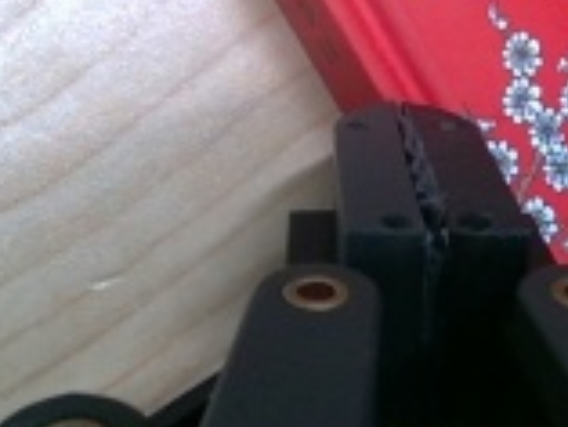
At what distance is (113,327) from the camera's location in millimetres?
97

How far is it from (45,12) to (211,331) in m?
0.04

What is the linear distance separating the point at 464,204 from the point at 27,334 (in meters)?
0.05

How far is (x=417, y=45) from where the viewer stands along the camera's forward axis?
3.88 inches

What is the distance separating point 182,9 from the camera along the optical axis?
0.10 m

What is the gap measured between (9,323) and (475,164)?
5.6 cm

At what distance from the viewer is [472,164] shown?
85 mm

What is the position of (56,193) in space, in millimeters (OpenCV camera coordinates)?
(-27, -3, 97)

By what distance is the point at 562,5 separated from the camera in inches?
4.27

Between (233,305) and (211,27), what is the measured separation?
38 mm

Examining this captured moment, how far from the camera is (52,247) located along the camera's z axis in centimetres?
9.6

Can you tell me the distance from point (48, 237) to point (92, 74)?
21mm

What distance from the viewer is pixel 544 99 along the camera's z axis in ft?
0.34

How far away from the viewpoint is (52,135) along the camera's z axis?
0.10 metres

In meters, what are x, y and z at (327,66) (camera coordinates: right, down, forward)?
(0.006, -0.020, 0.105)

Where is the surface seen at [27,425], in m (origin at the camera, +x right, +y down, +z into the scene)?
(-0.020, 0.016, 0.063)

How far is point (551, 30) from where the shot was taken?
0.11 meters
